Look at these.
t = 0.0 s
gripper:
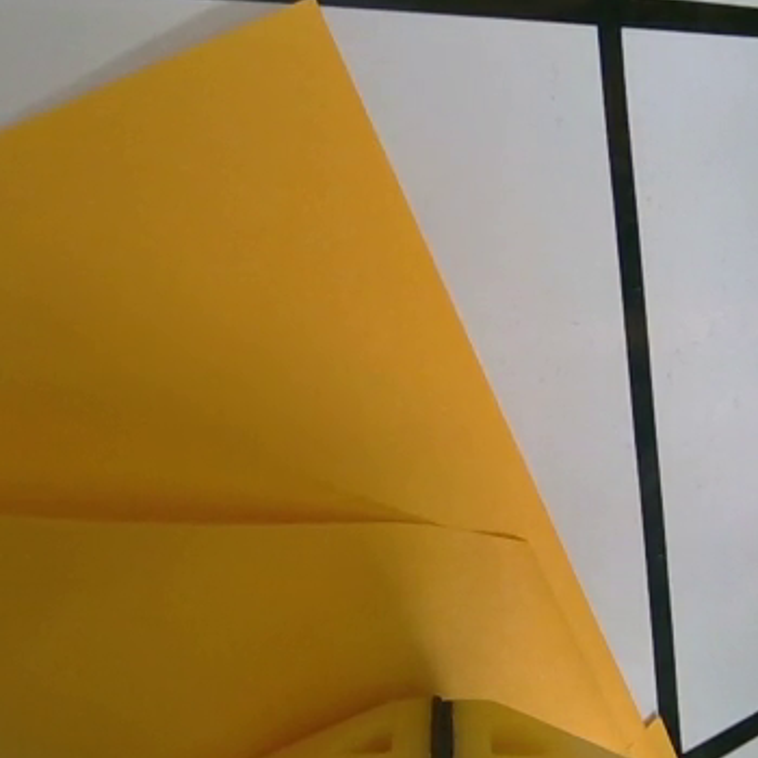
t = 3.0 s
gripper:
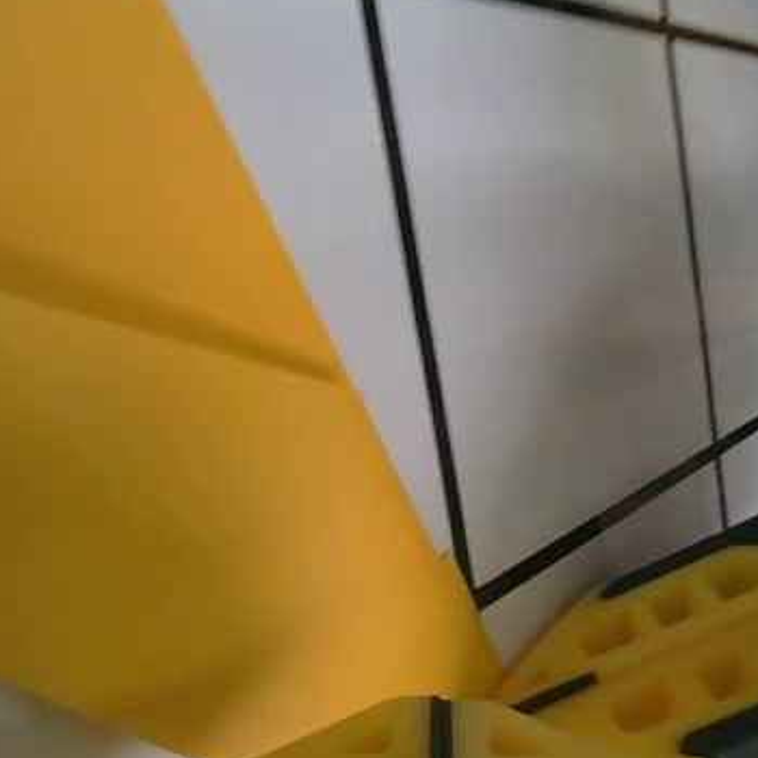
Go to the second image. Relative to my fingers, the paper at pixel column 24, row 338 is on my left.
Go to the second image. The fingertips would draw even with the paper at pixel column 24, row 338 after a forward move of 0.5 inches.
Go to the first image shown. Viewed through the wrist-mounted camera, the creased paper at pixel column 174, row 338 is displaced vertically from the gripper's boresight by 1.8 inches up.
